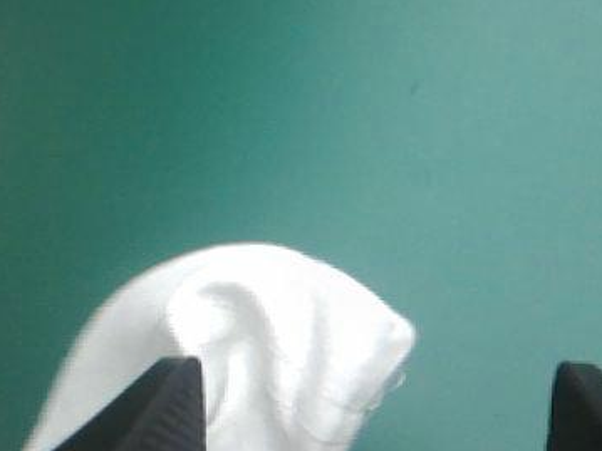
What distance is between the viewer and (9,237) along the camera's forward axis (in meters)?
0.332

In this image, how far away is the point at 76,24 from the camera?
1.206 feet

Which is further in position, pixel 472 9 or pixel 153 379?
pixel 472 9

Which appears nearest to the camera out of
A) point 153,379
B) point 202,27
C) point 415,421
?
point 153,379

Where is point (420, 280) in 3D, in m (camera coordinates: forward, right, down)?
(0.306, 0.044, 0.021)

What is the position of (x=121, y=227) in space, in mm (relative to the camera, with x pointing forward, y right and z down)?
(328, -69, 0)

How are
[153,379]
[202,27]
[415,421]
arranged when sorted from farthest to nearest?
[202,27] → [415,421] → [153,379]

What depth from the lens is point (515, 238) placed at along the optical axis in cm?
30.8

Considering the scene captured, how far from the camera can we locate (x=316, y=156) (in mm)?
330

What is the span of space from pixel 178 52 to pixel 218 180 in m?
0.064

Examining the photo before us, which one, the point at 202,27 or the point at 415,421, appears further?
the point at 202,27

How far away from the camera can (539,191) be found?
1.031 ft

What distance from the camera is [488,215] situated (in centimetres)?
31.3

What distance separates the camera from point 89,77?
356mm

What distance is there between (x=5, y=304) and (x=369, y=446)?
0.477 feet

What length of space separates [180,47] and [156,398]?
0.894ft

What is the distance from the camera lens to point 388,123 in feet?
1.092

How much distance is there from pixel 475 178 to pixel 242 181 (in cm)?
9.2

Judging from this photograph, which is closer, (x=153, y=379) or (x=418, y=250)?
(x=153, y=379)

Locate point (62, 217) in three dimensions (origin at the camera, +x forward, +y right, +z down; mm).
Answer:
(333, -92, -3)

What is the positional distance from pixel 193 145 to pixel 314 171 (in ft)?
0.167

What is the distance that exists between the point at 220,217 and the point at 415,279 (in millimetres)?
79

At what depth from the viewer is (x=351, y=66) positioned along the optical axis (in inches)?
13.58
